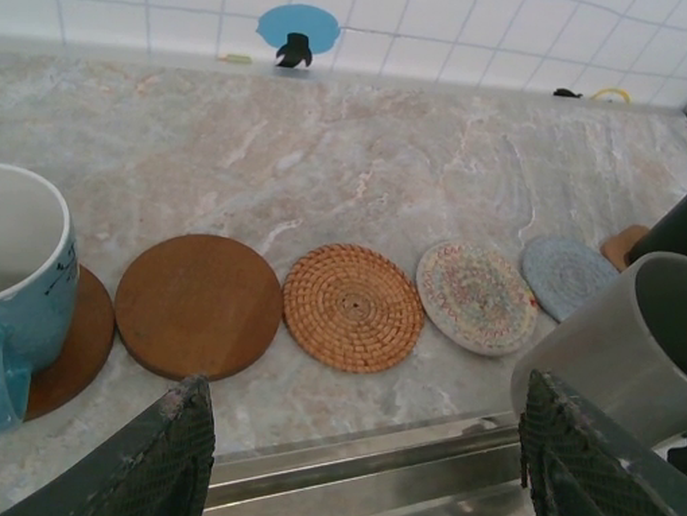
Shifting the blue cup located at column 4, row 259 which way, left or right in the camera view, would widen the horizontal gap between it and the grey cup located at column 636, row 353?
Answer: left
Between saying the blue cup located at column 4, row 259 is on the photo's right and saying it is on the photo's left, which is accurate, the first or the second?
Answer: the second
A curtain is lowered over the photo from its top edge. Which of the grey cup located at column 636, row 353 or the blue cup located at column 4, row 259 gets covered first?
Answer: the blue cup
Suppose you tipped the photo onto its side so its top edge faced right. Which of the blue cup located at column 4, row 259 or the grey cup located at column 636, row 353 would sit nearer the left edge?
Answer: the grey cup
